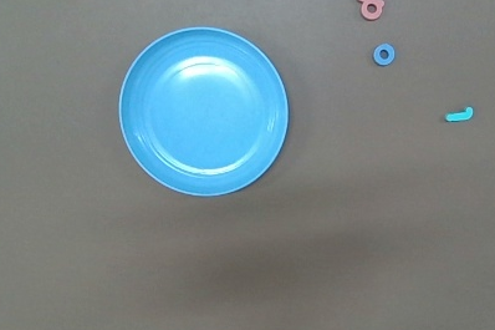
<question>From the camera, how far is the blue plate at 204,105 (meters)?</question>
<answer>0.580 m</answer>
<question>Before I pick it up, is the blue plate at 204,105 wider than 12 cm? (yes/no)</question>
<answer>yes</answer>
